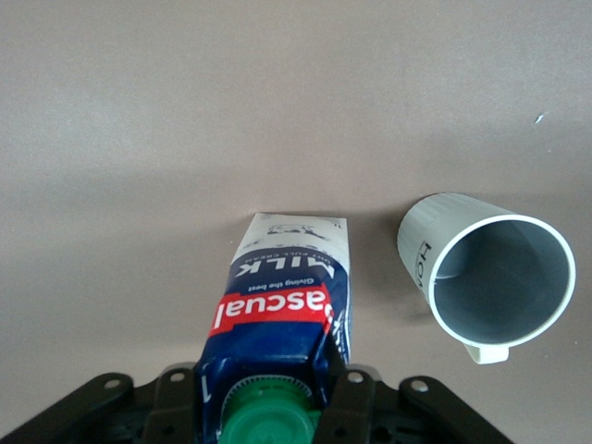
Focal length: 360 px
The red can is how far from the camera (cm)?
I'd need a view that shows the red can, and this one doesn't.
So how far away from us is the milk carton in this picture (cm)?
About 15.9 cm
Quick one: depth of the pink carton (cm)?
No pink carton in view, so I can't say.
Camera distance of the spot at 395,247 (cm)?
About 30.0 cm
